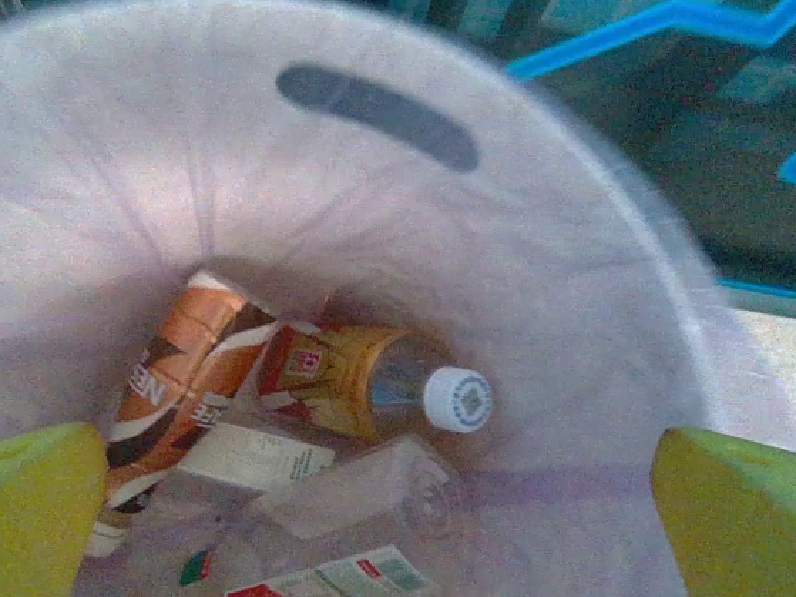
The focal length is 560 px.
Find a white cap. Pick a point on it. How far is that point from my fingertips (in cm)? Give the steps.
Where the fingertips would meet: pixel (376, 457), depth ≈ 9.3 cm
White cap: pixel (456, 393), depth ≈ 26.6 cm
Ahead = object depth - fingertip depth = 26.6 - 9.3 = 17.3 cm
Right of the fingertips ≈ 4.1 cm
Down from the fingertips ≈ 3.3 cm
Total distance = √(ahead² + right² + down²) = √(17.3² + 4.1² + 3.3²) = 18.1 cm
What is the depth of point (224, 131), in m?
0.25
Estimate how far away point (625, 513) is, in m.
0.19
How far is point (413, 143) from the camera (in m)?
0.24
